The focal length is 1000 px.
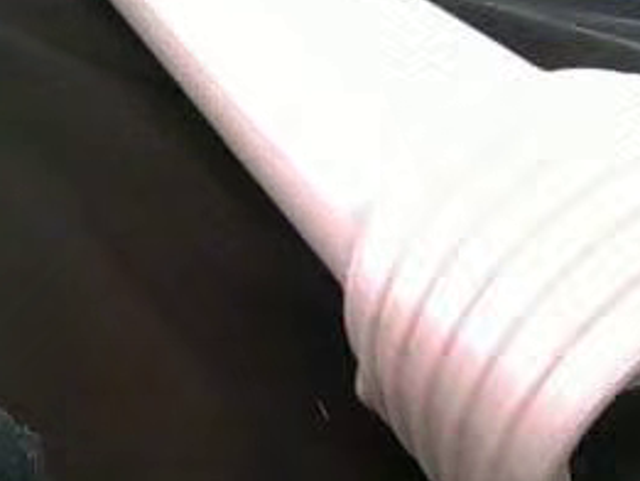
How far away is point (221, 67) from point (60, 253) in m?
0.038

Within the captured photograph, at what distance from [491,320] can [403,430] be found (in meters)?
0.019

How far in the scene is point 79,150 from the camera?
174 millimetres

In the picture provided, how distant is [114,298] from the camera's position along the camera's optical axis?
5.75 inches

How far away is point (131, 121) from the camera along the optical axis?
18.4 cm

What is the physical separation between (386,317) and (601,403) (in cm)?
2.5

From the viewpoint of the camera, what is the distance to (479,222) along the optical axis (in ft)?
0.320

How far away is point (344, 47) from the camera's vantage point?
0.473 ft

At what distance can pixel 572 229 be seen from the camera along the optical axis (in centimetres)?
9.2

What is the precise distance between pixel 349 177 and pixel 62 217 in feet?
0.191

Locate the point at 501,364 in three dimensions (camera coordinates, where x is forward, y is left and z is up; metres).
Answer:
(0.090, -0.016, -0.011)

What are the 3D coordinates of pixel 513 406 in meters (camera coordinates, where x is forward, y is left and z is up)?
(0.089, -0.017, -0.015)

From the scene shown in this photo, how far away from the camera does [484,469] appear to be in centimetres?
9.3

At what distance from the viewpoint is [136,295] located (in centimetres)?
14.7

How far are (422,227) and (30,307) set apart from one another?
0.067m

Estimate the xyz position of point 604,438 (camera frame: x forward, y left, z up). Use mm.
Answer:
(91, -26, -18)

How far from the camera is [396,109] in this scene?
0.421ft

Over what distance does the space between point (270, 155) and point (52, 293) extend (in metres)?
0.039
